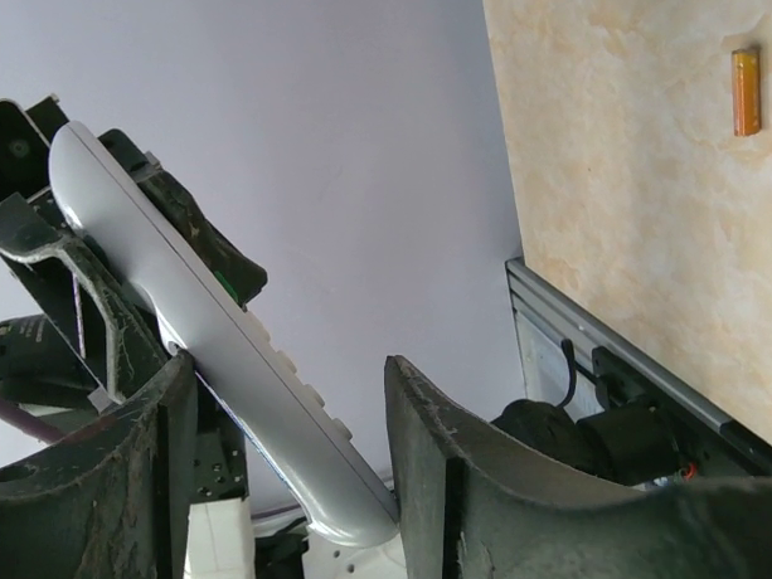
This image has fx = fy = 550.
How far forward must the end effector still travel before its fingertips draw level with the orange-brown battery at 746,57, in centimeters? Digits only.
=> 18.0
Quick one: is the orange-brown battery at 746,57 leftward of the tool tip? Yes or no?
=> No
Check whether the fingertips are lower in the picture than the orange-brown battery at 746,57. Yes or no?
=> Yes
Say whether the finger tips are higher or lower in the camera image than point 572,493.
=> Higher
